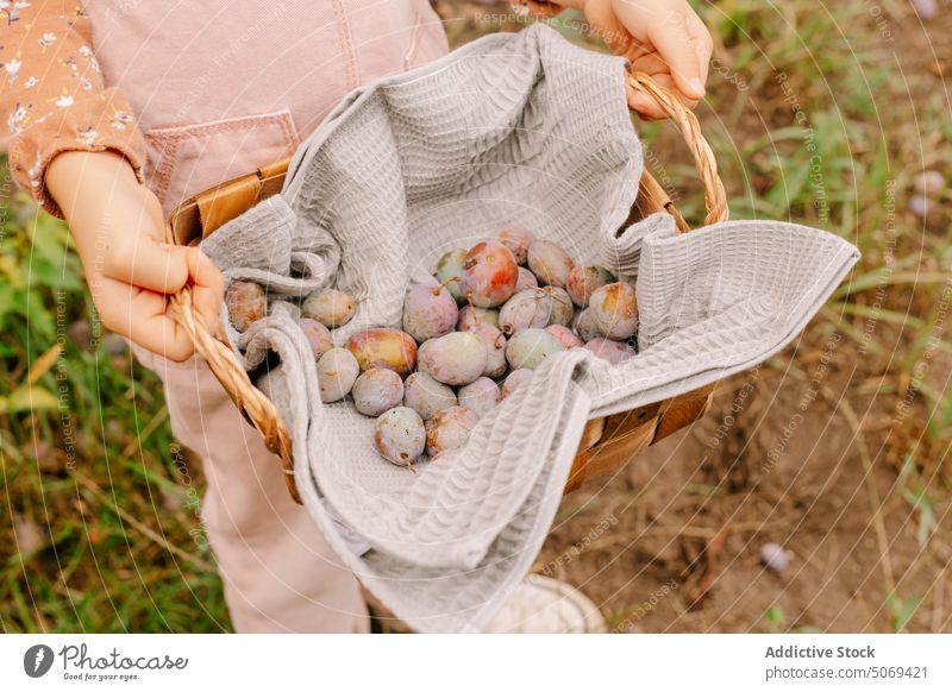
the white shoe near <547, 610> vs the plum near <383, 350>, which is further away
the white shoe
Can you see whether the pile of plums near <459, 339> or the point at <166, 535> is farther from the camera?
the point at <166, 535>
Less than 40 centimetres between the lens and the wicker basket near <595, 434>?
no
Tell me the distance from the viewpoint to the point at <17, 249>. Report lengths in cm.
97.6 centimetres
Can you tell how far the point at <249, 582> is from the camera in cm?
87.2 centimetres
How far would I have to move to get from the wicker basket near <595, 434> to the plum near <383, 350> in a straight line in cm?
14.0 centimetres
